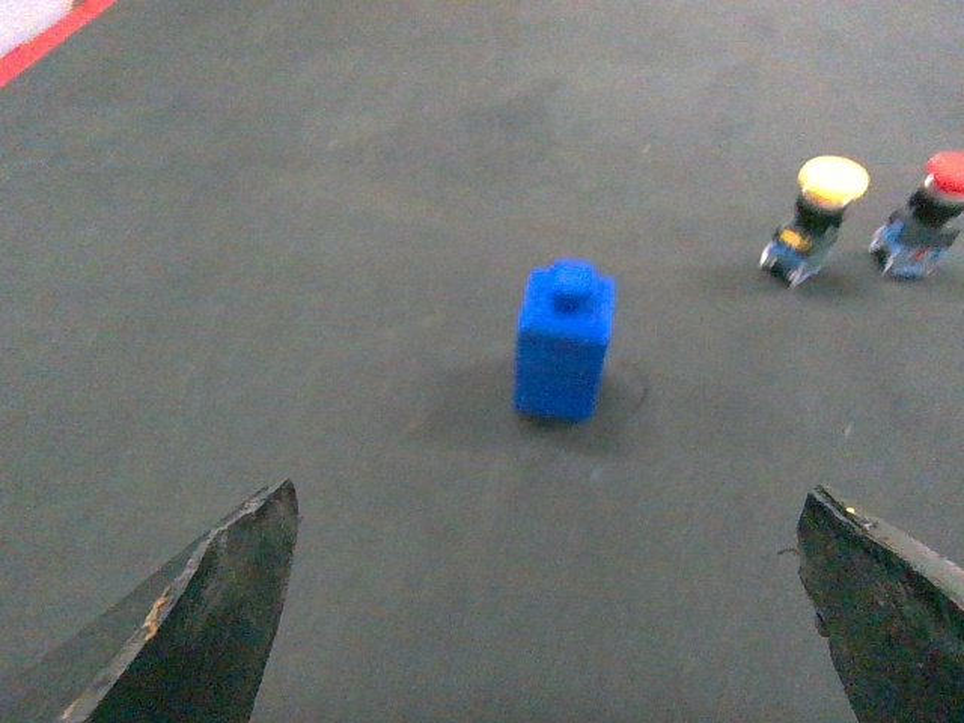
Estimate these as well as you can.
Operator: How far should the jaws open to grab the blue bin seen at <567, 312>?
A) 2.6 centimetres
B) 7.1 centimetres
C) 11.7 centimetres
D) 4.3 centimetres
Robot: D
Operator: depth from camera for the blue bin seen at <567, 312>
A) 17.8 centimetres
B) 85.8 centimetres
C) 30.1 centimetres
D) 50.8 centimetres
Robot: C
